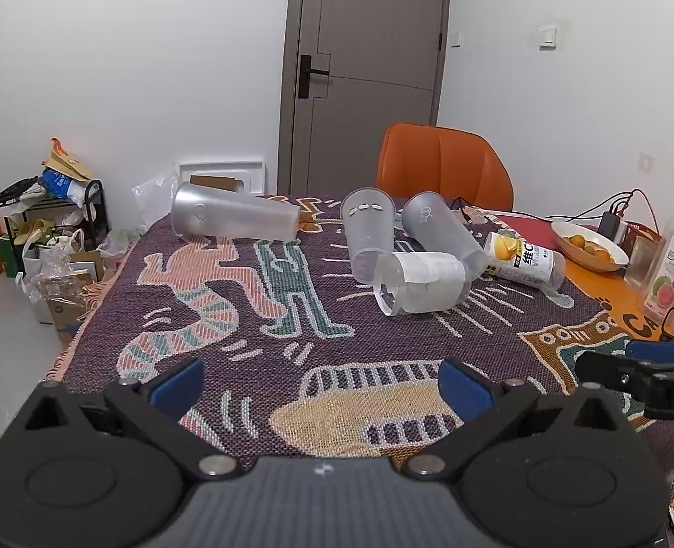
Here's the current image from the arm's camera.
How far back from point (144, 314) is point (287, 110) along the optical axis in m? 1.330 m
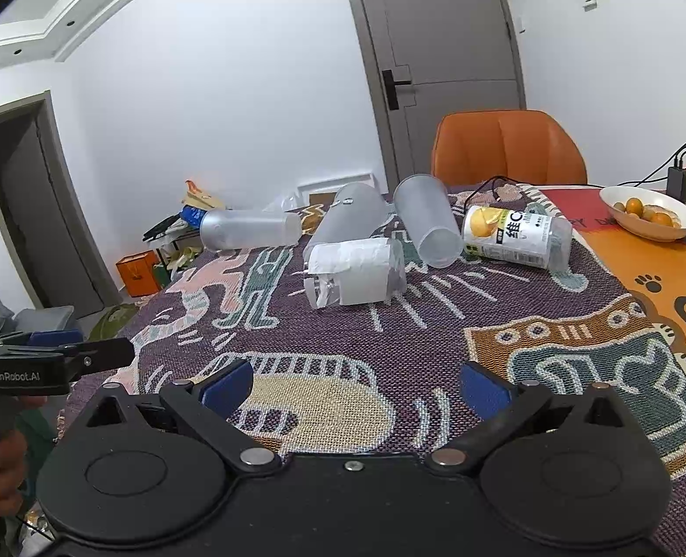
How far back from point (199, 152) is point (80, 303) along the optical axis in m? 0.458 m
